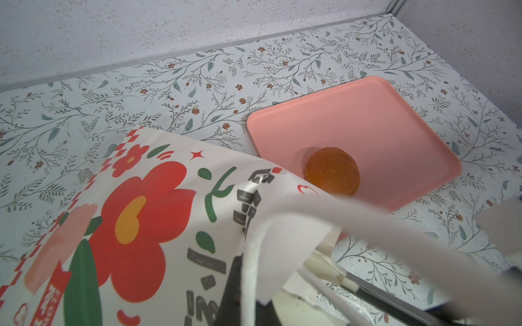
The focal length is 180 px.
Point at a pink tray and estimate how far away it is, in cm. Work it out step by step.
Position in the image: (381, 121)
Edge pixels: (335, 86), (372, 203)
Size in pixels = √((372 − 335)² + (203 − 86)²) = 123 px
Actual size ≈ 26.3 cm
Depth = focal length × actual size ÷ size in pixels = 180 × 26.3 ÷ 123 = 38.5 cm
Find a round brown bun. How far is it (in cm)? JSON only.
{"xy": [332, 172], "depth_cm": 29.8}
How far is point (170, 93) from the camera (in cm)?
41.0
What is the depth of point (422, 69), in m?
0.504
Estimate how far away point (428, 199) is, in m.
0.346
